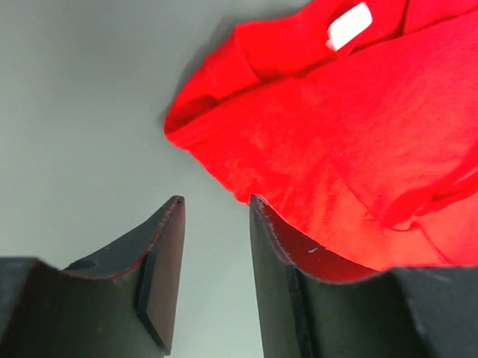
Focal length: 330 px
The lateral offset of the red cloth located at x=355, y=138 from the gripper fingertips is 11 centimetres to the right.
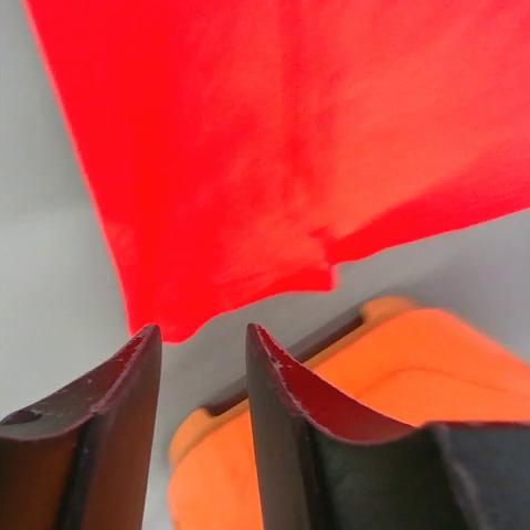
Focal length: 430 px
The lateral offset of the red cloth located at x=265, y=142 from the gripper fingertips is 3 centimetres to the right.
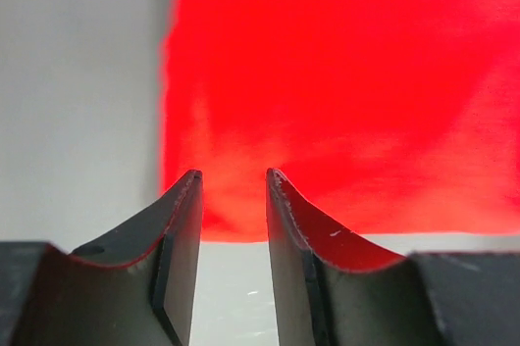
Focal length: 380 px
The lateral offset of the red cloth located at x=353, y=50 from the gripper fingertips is 6 centimetres to the right.
